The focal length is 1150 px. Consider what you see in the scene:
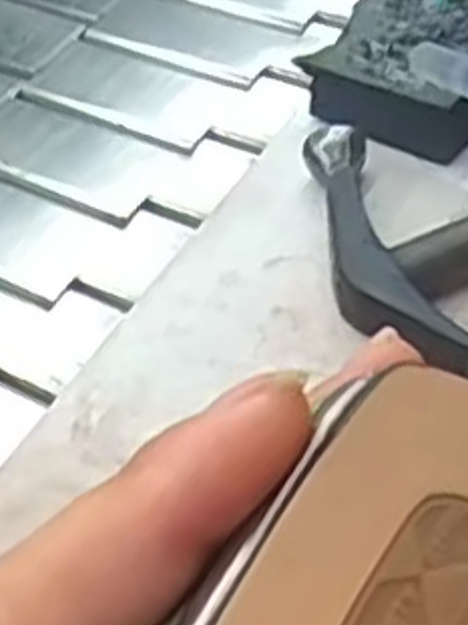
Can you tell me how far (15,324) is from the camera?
21.87 inches

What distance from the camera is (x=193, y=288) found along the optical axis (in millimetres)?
489

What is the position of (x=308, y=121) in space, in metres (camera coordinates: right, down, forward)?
(0.036, -0.093, 0.554)

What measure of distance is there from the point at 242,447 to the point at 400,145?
410mm

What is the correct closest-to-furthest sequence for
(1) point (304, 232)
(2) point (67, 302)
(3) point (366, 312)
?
(3) point (366, 312), (1) point (304, 232), (2) point (67, 302)

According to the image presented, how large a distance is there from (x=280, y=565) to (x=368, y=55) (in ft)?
1.40

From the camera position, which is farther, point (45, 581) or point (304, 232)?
point (304, 232)

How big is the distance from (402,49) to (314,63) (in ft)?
0.14

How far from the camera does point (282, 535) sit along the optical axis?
0.448 ft

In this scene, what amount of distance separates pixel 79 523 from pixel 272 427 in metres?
0.03

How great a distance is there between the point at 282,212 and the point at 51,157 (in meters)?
0.18

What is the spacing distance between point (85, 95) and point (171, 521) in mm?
571

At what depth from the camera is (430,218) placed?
50.1 cm

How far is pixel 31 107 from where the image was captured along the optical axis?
669 mm

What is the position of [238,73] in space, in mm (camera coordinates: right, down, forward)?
(2, -143, 679)

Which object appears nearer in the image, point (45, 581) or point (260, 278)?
point (45, 581)

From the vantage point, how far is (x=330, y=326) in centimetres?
46.5

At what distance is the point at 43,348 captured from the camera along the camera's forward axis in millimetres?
541

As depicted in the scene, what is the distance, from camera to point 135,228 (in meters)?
0.59

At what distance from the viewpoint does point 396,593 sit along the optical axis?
0.14 m

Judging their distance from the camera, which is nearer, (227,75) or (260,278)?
(260,278)

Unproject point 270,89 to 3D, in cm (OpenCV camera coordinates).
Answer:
(2.1, -12.9, 65.9)

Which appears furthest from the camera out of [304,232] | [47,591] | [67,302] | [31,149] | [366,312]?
[31,149]
